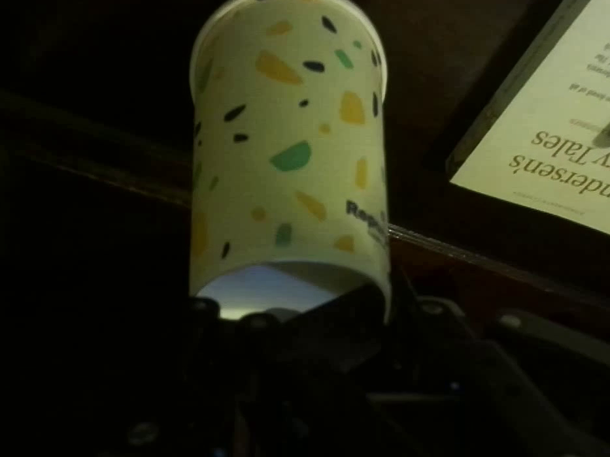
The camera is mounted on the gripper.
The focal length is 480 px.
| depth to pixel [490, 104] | 25.7 centimetres |
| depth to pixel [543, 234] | 34.2 centimetres |
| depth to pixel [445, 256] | 35.0 centimetres |
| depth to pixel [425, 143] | 28.2 centimetres |
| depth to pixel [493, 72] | 24.9 centimetres |
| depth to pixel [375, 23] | 22.9 centimetres |
